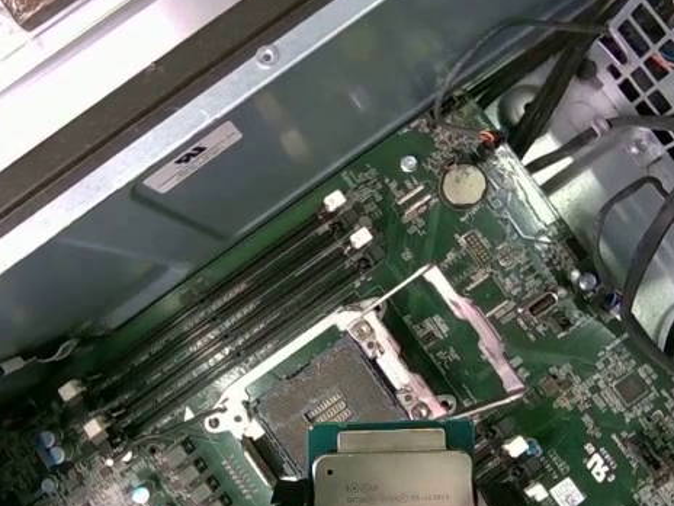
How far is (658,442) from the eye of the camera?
0.256m

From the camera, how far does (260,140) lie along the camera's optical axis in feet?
0.593

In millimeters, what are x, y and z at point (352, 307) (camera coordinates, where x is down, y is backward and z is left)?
(26, -267, -7)

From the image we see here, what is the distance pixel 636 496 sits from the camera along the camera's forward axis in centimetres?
25.4

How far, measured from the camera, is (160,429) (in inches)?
10.68

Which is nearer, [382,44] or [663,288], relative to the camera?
[382,44]

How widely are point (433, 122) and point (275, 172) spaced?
0.092 metres

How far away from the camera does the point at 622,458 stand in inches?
10.10

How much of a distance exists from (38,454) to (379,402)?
6.53 inches

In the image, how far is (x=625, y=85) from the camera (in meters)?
0.273

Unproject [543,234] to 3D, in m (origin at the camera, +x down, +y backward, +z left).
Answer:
(-0.009, -0.269, -0.098)

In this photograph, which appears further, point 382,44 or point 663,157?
point 663,157

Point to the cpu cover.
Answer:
(485,338)

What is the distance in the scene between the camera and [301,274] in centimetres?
27.3

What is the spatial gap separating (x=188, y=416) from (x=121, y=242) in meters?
0.115

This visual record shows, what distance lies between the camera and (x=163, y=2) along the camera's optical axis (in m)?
0.310

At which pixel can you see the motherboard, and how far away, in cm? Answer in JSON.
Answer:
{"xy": [622, 402], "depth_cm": 25.9}

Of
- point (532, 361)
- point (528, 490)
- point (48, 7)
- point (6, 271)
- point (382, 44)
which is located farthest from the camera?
point (48, 7)

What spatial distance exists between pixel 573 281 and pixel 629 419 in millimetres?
69
